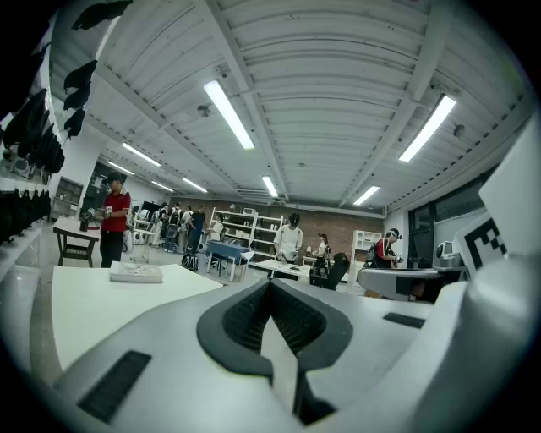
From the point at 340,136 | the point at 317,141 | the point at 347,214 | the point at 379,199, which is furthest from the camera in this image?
the point at 347,214

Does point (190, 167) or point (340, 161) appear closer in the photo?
point (340, 161)

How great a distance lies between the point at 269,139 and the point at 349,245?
4313 millimetres

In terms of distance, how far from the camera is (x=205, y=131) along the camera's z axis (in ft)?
7.06

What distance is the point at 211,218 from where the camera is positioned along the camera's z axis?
5108 mm

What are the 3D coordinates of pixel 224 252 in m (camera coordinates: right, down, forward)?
(-1.027, 0.829, 2.800)

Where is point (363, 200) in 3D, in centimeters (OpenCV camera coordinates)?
(259.8, -45.6, 307.1)

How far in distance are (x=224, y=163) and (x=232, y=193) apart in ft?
6.73

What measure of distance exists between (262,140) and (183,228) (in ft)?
12.28

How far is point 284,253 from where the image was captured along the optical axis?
2.21 meters

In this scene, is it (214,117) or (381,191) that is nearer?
(214,117)

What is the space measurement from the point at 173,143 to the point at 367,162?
4502 millimetres

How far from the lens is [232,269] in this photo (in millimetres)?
2710

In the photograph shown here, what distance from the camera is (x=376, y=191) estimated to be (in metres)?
3.11

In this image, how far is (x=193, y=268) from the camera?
255.8 centimetres

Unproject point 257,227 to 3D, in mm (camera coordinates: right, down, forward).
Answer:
(-427, 388, 4629)

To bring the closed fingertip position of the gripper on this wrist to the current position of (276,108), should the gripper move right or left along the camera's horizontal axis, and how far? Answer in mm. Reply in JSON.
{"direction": "right", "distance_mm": 104}

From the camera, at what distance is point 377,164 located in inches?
75.42

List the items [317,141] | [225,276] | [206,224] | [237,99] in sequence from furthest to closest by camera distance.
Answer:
[206,224] → [225,276] → [317,141] → [237,99]

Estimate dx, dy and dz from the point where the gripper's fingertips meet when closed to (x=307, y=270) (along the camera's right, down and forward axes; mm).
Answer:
(558, 747, 1670)

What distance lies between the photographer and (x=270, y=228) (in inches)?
176.18

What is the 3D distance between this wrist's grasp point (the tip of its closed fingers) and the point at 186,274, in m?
0.89

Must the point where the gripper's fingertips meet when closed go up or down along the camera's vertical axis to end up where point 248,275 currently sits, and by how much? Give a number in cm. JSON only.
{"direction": "down", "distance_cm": 158.4}

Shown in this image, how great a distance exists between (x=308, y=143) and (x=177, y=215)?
13.905 ft

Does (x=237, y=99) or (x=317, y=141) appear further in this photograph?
(x=317, y=141)

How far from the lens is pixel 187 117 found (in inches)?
70.24

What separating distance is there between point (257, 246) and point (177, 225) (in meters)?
2.85
